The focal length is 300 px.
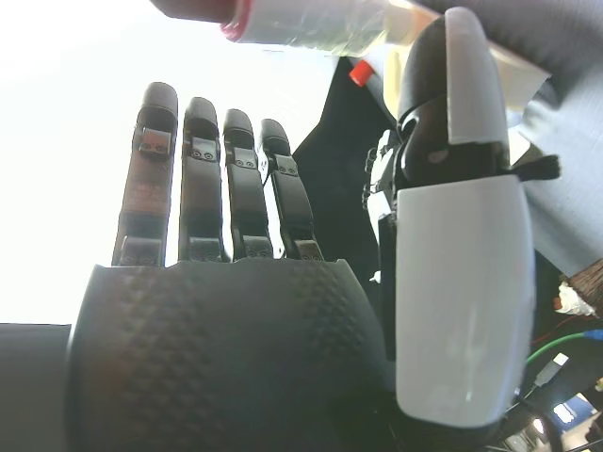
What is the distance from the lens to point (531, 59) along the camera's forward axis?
0.572 feet

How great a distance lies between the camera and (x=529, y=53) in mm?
171

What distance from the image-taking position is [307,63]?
61.6 centimetres
